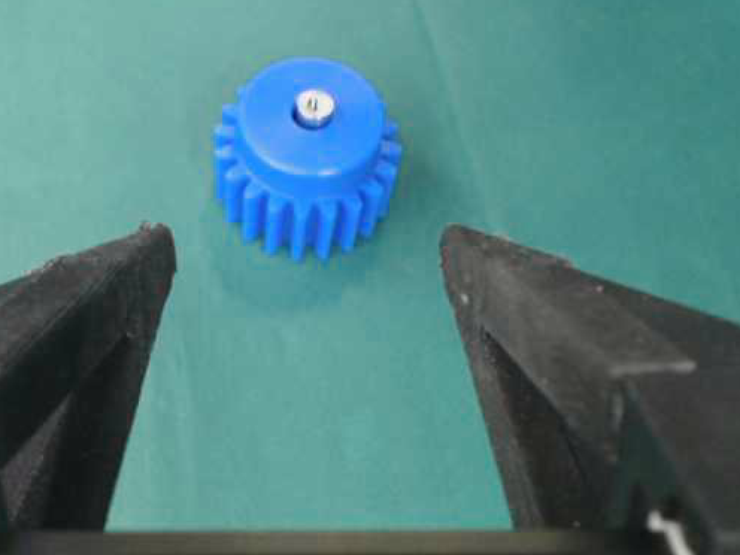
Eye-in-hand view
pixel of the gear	column 309, row 161
